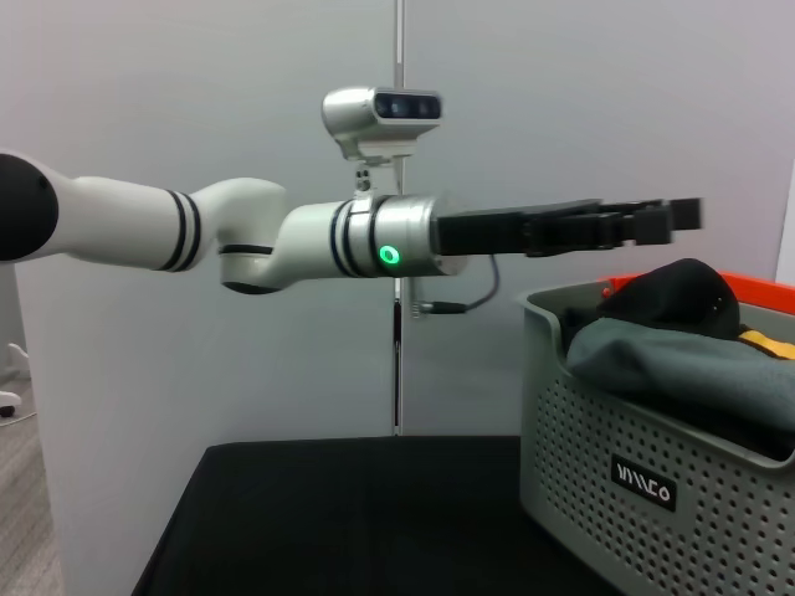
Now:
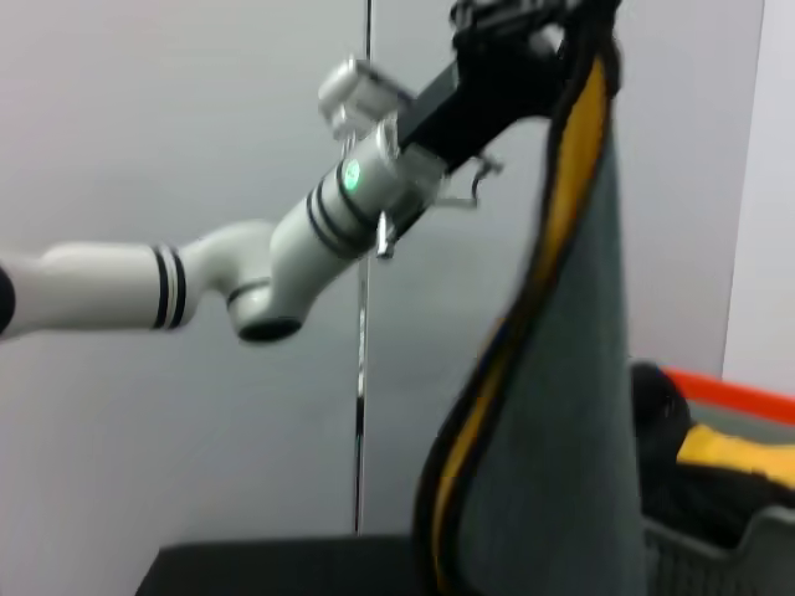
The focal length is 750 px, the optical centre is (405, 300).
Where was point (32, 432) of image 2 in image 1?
[77, 336]
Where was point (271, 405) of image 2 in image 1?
[309, 308]
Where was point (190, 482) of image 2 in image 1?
[233, 383]
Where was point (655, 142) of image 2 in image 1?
[716, 20]
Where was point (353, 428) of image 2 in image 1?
[391, 331]
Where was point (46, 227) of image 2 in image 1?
[74, 129]
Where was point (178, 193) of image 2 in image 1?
[205, 90]
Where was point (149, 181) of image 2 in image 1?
[175, 78]
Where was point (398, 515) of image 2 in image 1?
[437, 415]
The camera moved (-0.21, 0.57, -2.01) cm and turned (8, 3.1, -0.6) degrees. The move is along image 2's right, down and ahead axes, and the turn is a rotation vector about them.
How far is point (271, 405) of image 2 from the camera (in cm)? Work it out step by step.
Same point in image 1: (309, 308)
Lens distortion: small
Corrected for the turn = (309, 308) rotated by (-8, -3.1, 0.6) degrees = (265, 413)
Parallax in y = 413 - 405 = 8 px, too small to triangulate
Estimated depth ≈ 75.7 cm
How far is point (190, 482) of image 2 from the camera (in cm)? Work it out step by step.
Same point in image 1: (233, 383)
Lens distortion: small
Corrected for the turn = (233, 383) rotated by (-8, -3.1, 0.6) degrees = (183, 491)
Parallax in y = 491 - 482 = 9 px, too small to triangulate
Estimated depth ≈ 76.2 cm
